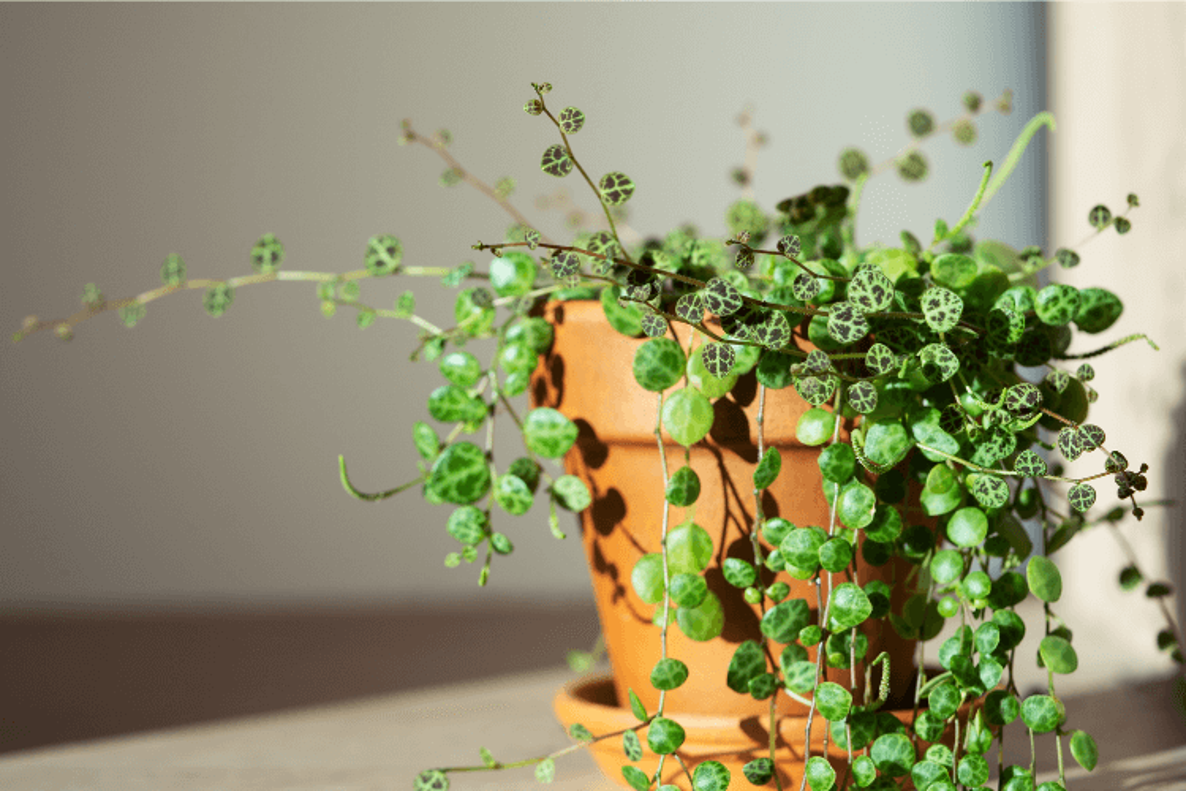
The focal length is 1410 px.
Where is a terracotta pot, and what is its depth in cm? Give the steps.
Pixel: (721, 511)
Edge pixels: (560, 302), (802, 711)
Apparent size = √((802 − 560)² + (711 − 302)²) = 475 px
Real size ≈ 9.3 cm
Distance from the camera = focal length × real size ÷ apparent size = 1410 × 9.3 ÷ 475 = 27.6 cm
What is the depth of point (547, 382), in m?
0.287
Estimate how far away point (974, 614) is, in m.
0.252
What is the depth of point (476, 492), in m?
0.270
